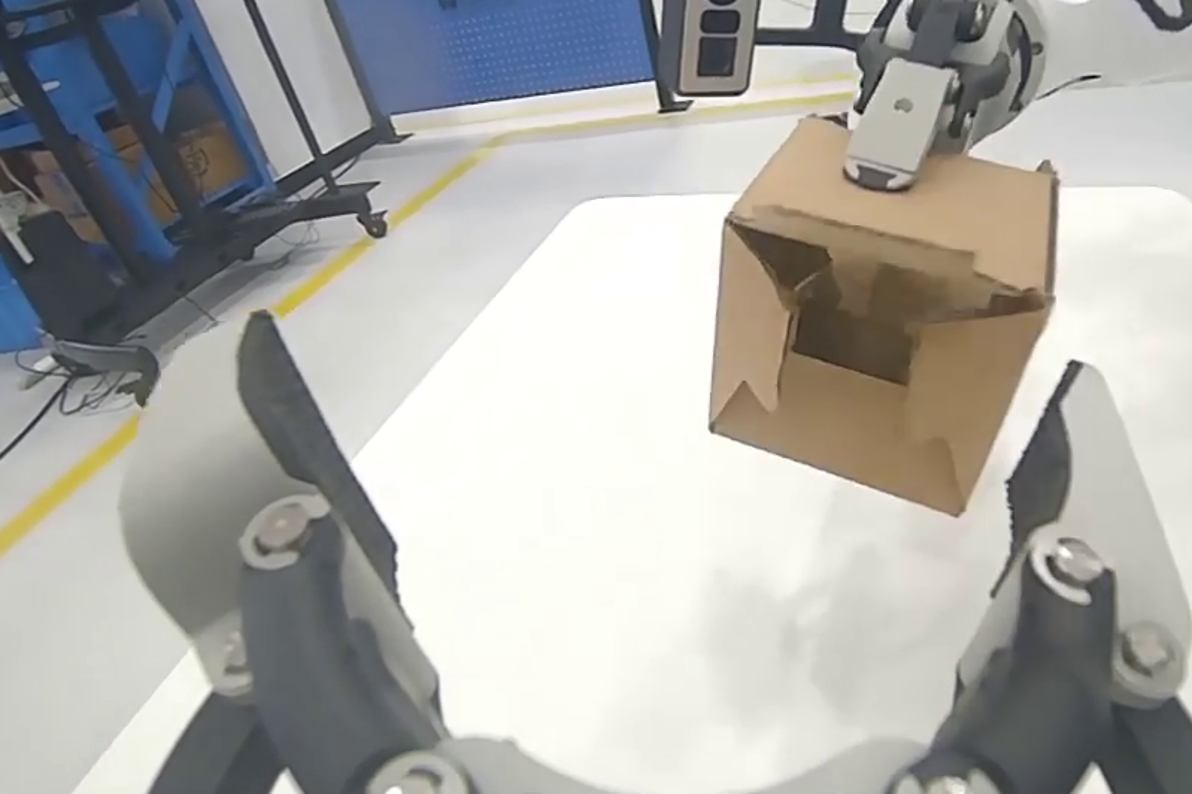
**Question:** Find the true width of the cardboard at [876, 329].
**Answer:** About 8.0cm, judging by the image.

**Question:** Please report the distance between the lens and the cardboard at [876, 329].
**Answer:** Estimated at 19.1cm.

